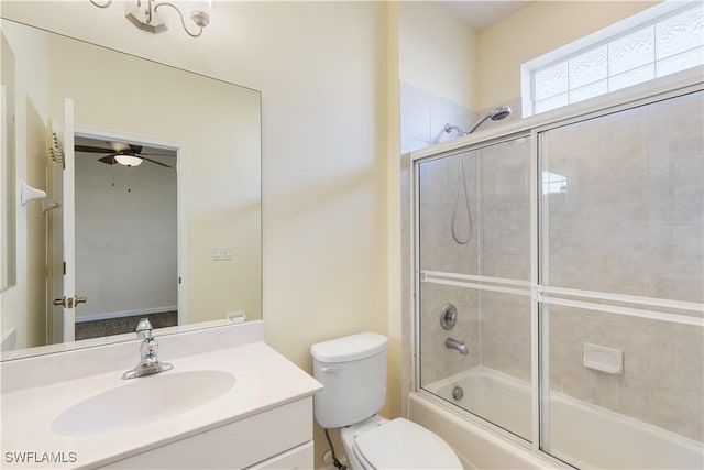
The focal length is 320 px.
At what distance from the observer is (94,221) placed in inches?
44.1

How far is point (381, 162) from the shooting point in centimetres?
195

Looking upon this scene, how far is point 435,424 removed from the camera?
5.88ft

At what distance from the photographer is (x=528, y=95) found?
224 cm

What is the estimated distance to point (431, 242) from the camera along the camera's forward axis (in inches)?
80.1

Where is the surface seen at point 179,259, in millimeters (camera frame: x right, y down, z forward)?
(-694, 98, 1308)

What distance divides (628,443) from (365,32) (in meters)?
2.59

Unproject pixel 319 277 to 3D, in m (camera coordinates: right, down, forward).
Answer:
(-0.17, 0.22, 1.67)

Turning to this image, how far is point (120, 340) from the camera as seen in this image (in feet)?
3.74

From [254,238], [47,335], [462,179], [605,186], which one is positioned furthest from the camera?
[462,179]

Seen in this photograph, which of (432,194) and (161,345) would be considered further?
(432,194)

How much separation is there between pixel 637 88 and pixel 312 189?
4.40ft

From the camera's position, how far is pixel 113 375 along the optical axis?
1.08 meters

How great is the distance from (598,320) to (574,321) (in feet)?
0.38

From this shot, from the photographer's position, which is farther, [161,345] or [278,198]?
[278,198]

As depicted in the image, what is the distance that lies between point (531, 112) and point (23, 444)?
2.83 meters

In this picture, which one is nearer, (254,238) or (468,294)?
(254,238)

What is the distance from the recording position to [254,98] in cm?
144

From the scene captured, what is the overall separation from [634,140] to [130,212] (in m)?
2.36

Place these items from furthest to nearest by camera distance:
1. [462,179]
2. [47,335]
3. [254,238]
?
[462,179]
[254,238]
[47,335]

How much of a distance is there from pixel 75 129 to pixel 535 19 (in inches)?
102

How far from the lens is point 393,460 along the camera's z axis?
1252 mm

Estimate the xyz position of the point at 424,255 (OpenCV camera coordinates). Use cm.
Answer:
(45, 13, 201)
